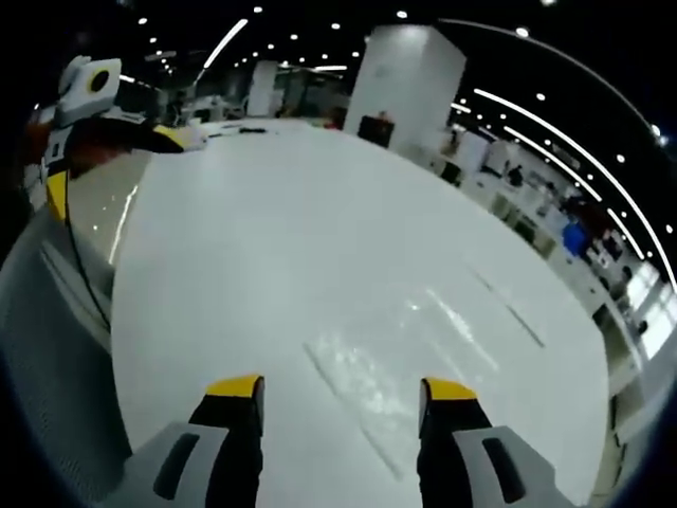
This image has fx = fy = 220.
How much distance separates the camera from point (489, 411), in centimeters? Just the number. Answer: 18.9
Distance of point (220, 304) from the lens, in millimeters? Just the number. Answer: 225
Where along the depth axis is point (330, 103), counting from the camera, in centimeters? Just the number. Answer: 390.3
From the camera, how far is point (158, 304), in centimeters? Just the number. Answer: 19.7
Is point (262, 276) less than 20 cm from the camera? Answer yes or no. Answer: No
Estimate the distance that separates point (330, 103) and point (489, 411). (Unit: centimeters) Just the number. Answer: 535.3
